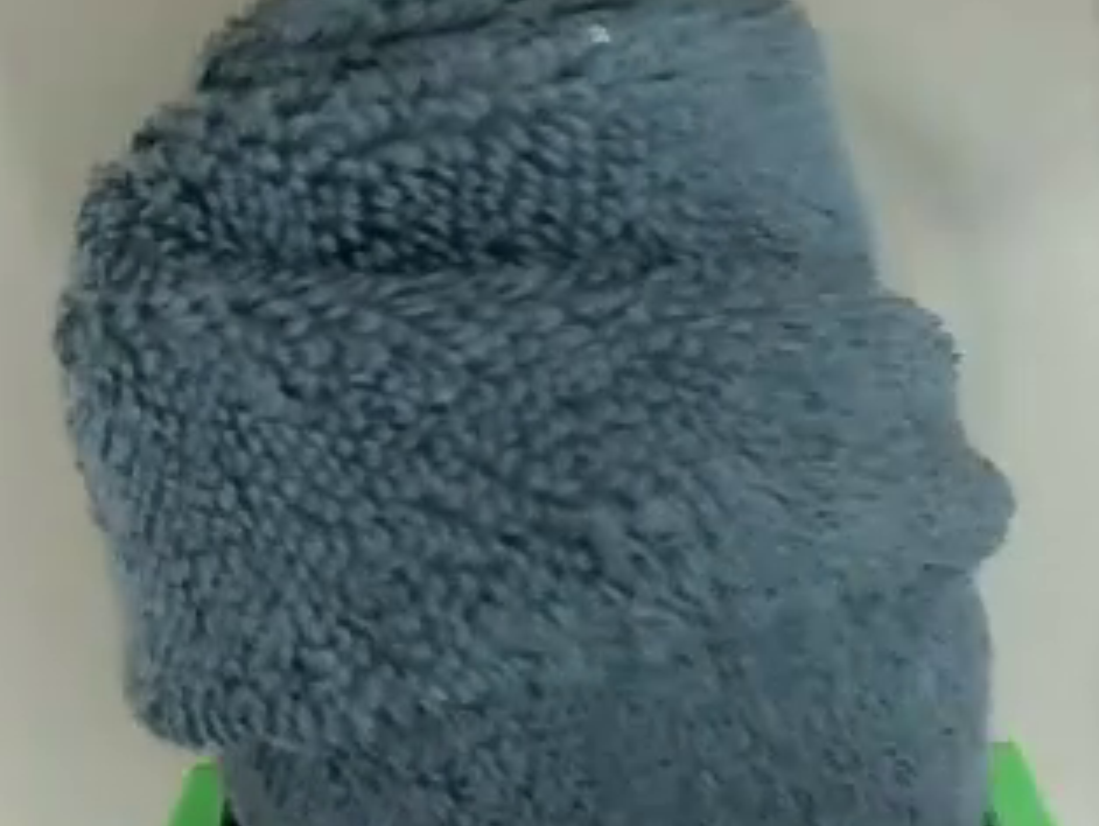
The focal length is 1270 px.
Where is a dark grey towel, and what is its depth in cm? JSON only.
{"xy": [551, 631], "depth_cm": 8.2}
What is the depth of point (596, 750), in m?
0.087
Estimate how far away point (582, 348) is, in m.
0.082
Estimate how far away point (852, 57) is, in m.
0.151
